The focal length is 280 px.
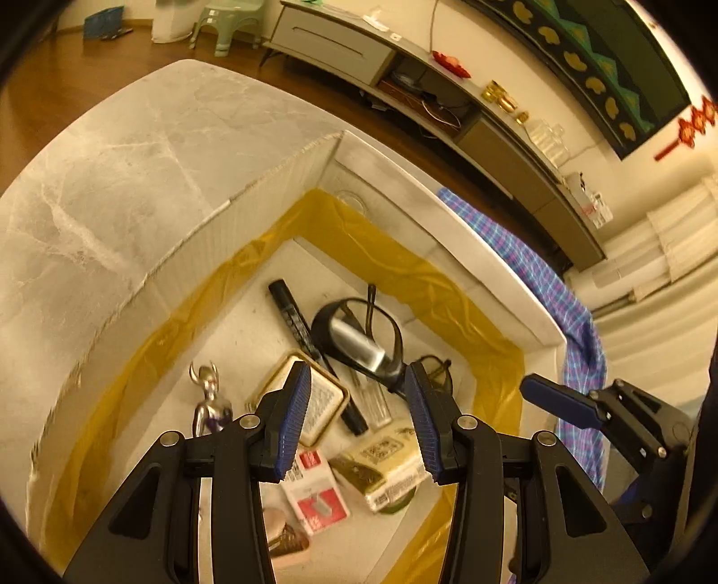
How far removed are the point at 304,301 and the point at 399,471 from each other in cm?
14.6

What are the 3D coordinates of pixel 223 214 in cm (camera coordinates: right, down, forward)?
(-5.0, -3.2, 9.3)

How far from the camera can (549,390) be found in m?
0.110

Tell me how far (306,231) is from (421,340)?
14.2 cm

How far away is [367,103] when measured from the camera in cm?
128.1

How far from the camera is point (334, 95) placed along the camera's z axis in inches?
47.44

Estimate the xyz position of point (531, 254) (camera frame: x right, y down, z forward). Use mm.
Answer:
(289, -71, 385)

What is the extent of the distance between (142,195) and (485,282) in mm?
302

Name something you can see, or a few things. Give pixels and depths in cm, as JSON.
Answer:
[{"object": "red-and-white packet", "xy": [314, 494], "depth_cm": 15.7}, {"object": "silver figurine", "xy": [209, 395], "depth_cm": 14.8}, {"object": "gold tin", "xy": [321, 400], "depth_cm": 15.1}, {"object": "white cardboard box", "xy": [447, 215], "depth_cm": 15.1}, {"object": "black marker", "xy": [296, 324], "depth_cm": 20.5}]

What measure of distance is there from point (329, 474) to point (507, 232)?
1.338 feet

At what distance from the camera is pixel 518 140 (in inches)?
39.98

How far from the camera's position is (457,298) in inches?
7.87

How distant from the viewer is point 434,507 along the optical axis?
18.5 cm

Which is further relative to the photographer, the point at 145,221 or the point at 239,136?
the point at 239,136

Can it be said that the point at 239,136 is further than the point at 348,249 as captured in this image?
Yes

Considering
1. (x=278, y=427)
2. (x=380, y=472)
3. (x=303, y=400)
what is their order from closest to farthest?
(x=278, y=427) < (x=303, y=400) < (x=380, y=472)

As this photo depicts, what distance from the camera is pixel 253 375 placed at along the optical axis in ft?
0.607

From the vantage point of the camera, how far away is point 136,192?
0.616 feet
